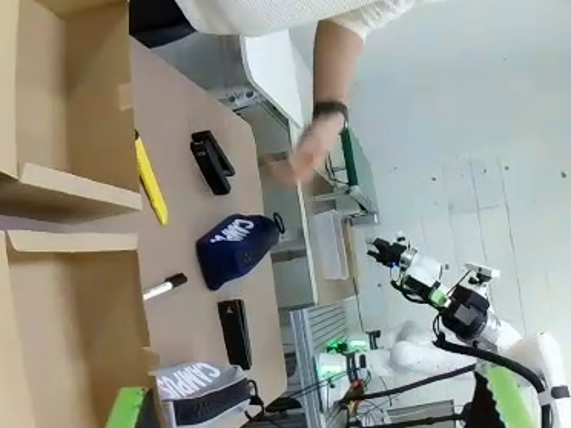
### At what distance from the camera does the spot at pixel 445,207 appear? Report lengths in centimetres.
333.2 centimetres

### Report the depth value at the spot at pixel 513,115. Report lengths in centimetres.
326.6 centimetres

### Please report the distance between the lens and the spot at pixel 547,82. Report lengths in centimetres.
322.1 centimetres

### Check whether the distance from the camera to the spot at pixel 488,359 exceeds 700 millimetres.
Yes

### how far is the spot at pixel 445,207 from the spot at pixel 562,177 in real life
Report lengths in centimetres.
76.2 centimetres

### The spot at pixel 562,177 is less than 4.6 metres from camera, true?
Yes

